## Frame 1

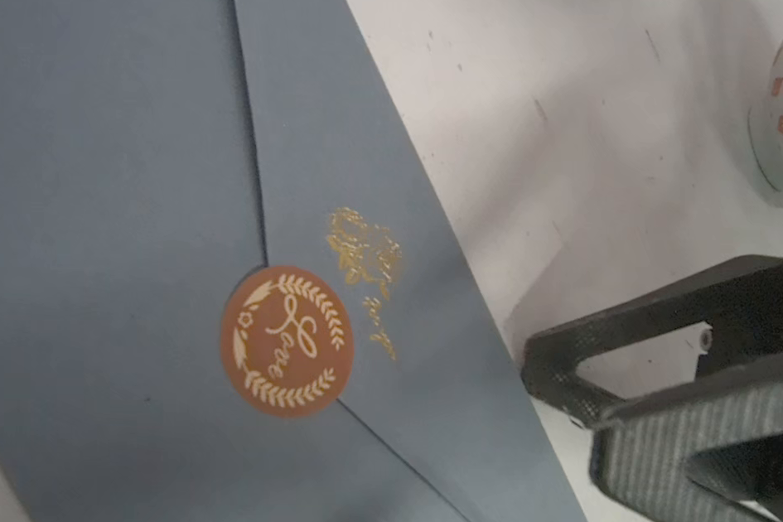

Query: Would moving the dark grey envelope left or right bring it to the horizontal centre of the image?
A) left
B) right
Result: B
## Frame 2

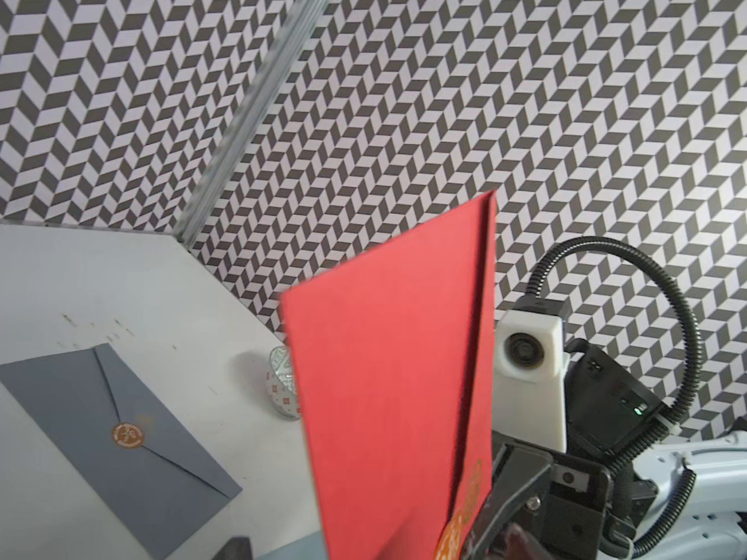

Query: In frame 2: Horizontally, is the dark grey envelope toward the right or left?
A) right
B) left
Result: B
